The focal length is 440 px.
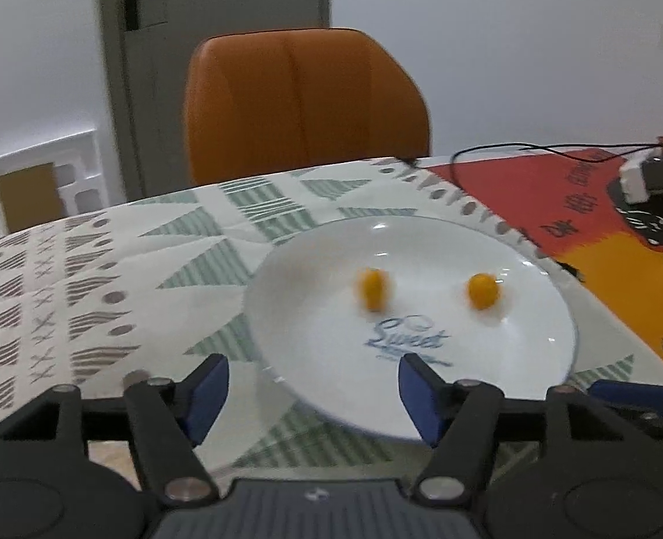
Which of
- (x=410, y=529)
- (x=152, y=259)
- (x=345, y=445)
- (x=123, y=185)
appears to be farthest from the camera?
(x=123, y=185)

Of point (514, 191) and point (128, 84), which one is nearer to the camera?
point (514, 191)

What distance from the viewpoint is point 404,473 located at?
0.201m

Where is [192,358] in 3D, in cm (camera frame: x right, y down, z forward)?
(-8.6, 5.6, 25.7)

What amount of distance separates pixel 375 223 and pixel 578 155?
0.528m

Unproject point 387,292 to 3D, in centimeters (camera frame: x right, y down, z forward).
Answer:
(4.0, 1.6, 30.5)

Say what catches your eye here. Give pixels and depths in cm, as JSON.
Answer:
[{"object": "dropped fruit", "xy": [373, 287], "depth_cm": 29.1}, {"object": "plate", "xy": [562, 319], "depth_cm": 24.8}]

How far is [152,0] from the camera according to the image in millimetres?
1216

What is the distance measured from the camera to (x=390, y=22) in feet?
4.072

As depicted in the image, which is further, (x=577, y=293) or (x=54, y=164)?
(x=54, y=164)

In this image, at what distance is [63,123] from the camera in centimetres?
129.4

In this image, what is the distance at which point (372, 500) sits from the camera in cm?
5.8

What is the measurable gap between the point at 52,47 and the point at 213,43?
100.1 centimetres

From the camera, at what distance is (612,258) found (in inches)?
15.12

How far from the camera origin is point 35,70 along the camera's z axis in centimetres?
114.4

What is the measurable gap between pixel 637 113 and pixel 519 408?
0.838 meters

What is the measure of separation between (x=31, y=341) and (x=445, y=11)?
119.9cm

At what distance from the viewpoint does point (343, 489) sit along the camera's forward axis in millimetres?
60
